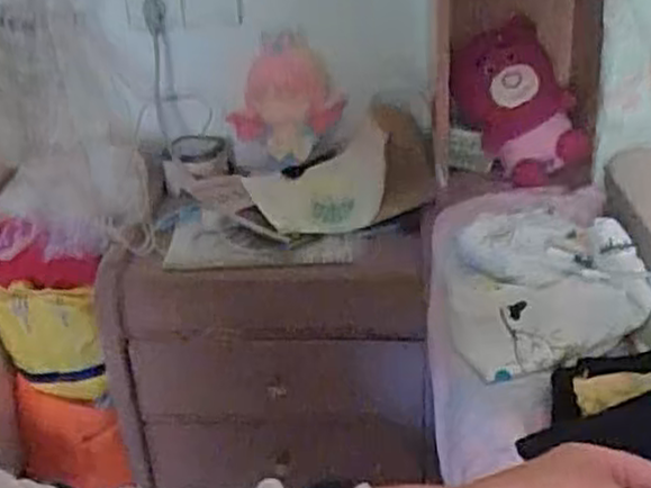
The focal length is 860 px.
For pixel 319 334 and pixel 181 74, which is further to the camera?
pixel 181 74

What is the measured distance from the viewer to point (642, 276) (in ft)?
2.91

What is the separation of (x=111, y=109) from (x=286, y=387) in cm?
45.8

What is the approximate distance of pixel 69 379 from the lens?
3.965 feet

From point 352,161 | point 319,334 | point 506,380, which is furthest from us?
point 352,161

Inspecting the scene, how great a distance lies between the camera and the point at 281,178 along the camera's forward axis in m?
1.23

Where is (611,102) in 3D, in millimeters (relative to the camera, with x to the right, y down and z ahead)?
(361, -178, 1094)

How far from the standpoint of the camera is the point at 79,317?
1.17 metres

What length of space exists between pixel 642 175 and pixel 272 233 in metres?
0.47

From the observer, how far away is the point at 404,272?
108.3cm

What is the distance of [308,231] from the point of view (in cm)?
113.8

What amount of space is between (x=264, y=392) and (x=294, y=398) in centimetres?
3.9

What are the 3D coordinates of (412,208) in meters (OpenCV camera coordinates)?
(0.115, -0.047, 1.146)

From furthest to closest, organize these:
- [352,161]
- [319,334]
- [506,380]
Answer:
1. [352,161]
2. [319,334]
3. [506,380]

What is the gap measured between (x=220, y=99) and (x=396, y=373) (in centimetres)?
47.2

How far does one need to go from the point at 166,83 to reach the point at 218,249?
0.908 feet

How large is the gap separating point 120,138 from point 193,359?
337 mm

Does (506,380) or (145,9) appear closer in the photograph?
(506,380)

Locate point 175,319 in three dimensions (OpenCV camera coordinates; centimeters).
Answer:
(-19.0, 9.7, 109.1)

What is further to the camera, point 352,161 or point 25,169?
point 352,161

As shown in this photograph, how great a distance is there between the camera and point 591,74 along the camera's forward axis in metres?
1.15

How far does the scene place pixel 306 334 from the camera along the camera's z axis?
1.07 m

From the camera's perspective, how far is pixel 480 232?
963 millimetres
